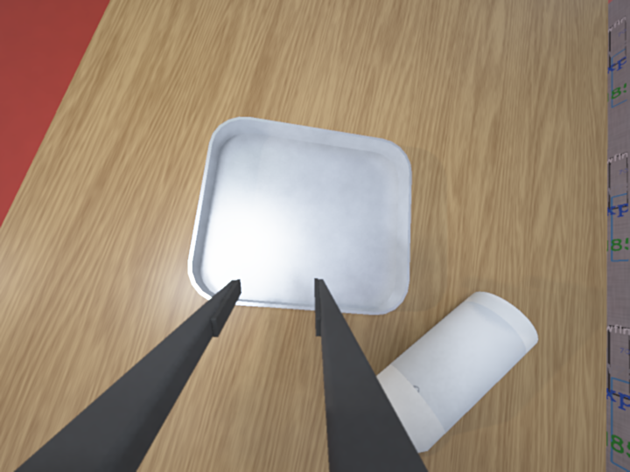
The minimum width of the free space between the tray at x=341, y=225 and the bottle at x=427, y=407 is 35 millimetres.
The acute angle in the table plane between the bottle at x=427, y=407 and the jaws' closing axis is 34°.
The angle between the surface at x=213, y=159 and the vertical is 3°.
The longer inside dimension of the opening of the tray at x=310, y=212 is 184 millimetres.
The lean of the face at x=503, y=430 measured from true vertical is 90°.
